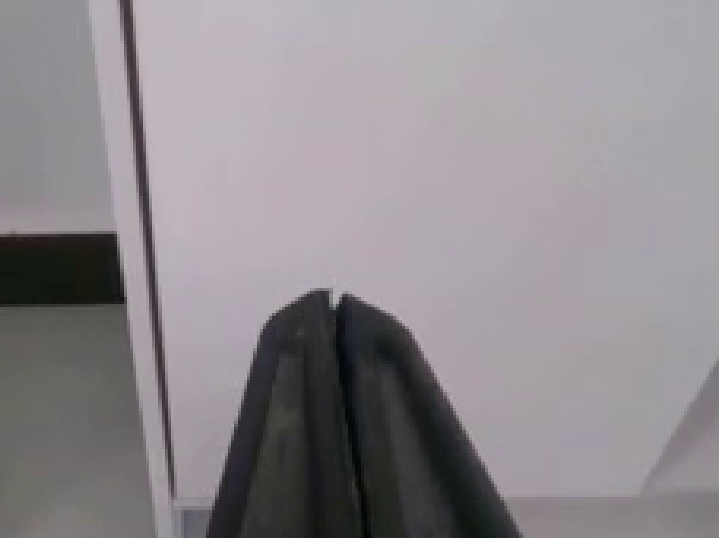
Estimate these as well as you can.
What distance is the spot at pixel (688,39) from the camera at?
352 mm
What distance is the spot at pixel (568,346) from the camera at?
456 mm
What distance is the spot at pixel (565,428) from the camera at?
497 mm
